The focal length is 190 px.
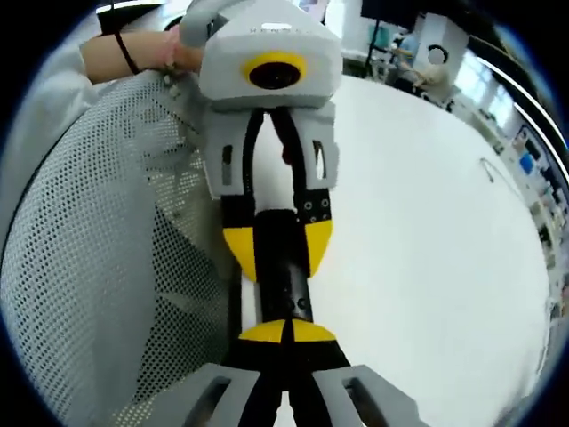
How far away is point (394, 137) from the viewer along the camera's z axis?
0.892 feet

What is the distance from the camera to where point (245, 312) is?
137mm

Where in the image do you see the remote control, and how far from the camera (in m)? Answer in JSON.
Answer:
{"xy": [284, 289], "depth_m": 0.132}

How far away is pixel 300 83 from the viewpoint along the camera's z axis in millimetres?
70

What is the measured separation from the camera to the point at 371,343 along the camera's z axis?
0.124m

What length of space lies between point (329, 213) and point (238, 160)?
7.0cm

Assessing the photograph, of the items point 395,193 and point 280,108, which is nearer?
point 280,108

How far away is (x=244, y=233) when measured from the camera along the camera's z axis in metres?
0.127

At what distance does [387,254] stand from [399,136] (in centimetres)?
26.0

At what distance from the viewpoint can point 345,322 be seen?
0.135 meters

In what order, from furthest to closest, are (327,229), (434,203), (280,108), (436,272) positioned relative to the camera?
(434,203) → (436,272) → (327,229) → (280,108)

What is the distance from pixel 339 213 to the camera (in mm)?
185

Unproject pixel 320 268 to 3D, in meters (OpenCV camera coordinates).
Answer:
(0.031, 0.034, 0.157)

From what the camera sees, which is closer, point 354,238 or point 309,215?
point 309,215

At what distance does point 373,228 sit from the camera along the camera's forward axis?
0.584ft

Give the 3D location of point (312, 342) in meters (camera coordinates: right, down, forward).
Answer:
(0.013, 0.051, 0.074)

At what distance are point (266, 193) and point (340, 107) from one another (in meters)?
0.277

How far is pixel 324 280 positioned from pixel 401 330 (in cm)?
8.9
